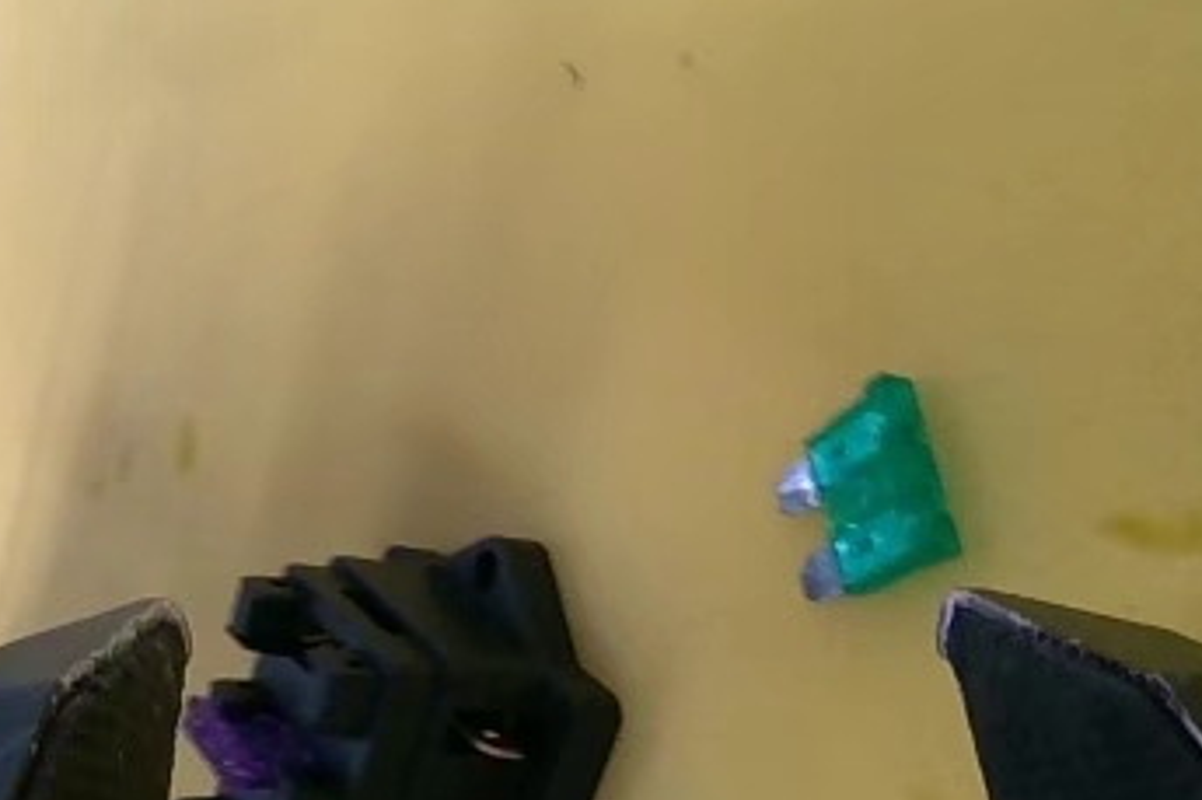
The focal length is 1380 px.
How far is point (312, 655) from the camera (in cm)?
16.7
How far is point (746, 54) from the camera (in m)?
0.15
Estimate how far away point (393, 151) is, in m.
0.23
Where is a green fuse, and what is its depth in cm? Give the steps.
Position in the image: (871, 476)
Endpoints: (838, 418), (887, 581)
Apparent size = sqrt((887 - 838)^2 + (581 - 418)^2) = 170 px
Actual size ≈ 1.7 cm
Depth = focal length * actual size / apparent size = 1380 * 1.7 / 170 = 13.8 cm
